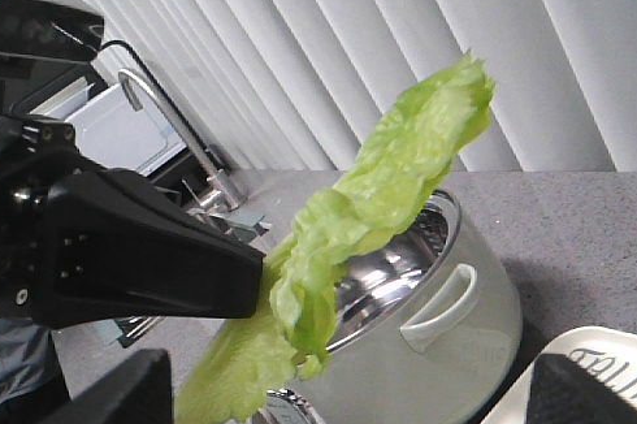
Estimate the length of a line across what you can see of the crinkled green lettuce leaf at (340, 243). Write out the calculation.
True size ≈ 14.4 cm
Edge pixels: (219, 423), (468, 56)
Size in the image = √((468 - 219)² + (423 - 56)²) = 443 px
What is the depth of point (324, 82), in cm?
106.2
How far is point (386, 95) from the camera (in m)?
0.946
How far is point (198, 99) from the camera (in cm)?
158.9
